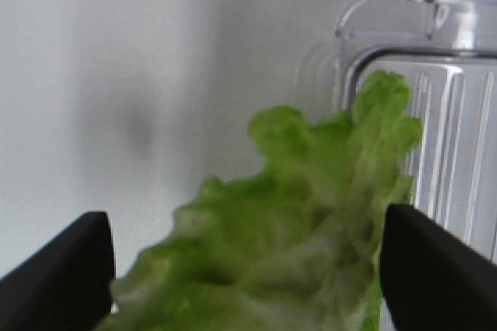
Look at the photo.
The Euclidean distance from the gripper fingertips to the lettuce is 0.03m.
